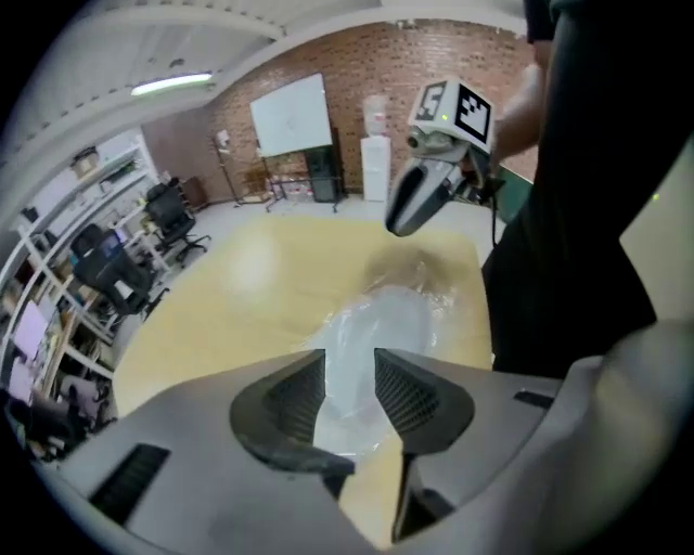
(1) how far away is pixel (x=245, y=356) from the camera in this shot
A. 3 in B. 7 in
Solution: B
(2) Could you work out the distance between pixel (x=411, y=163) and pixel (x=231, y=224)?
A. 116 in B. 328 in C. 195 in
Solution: A
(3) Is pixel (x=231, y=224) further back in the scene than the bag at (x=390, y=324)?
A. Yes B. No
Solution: A
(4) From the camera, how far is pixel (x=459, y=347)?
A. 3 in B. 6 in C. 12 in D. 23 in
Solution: B
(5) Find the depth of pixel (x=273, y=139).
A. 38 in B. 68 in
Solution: B
